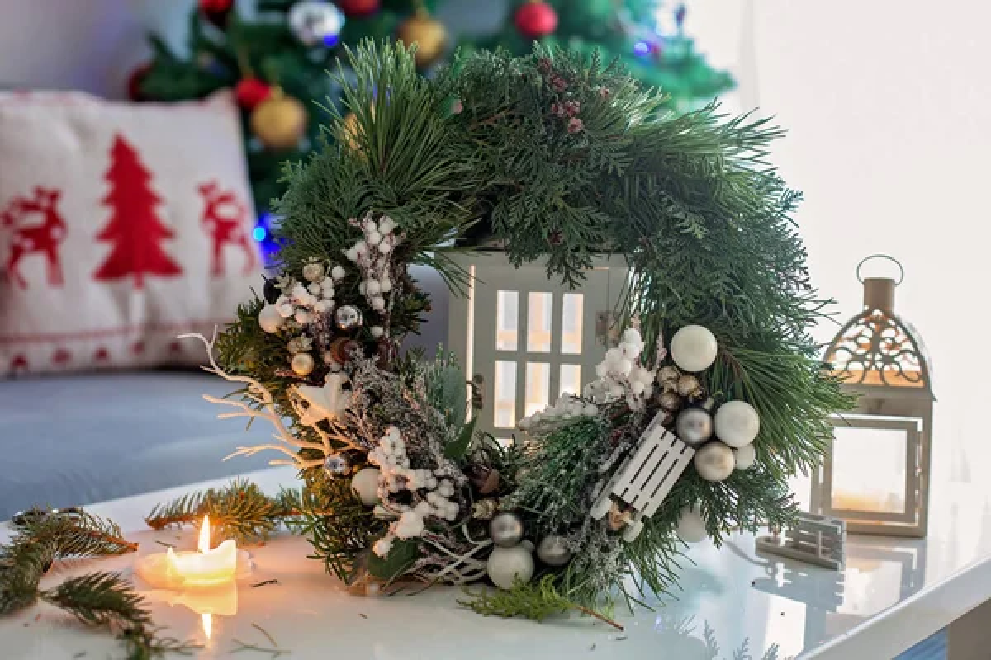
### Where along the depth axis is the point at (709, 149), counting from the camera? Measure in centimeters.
97.2 cm

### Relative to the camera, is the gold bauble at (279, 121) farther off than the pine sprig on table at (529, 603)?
yes

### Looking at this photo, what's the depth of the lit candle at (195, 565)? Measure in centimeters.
98.6 cm

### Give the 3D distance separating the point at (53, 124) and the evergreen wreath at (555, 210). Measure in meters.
0.936 m

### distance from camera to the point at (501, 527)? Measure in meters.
0.971 m

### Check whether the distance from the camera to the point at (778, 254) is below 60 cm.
no

